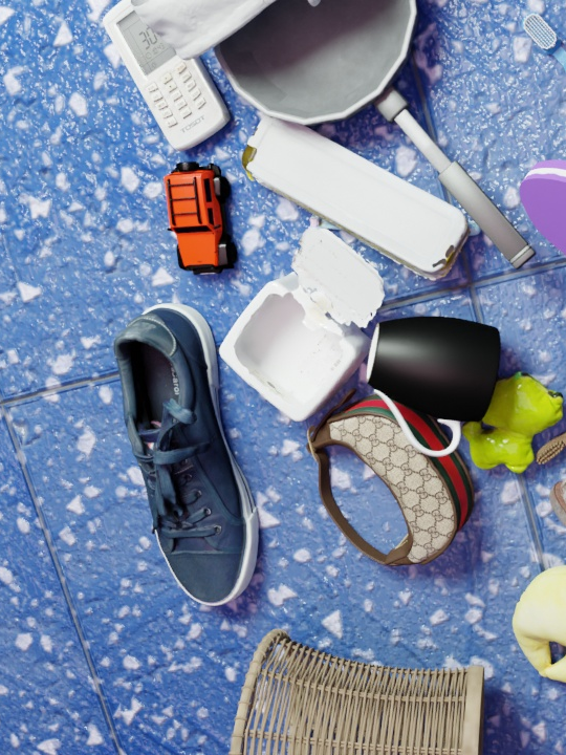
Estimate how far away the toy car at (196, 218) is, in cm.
86.3
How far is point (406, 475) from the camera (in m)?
0.843
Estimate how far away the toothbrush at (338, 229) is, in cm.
84.2
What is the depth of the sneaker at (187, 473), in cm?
88.0
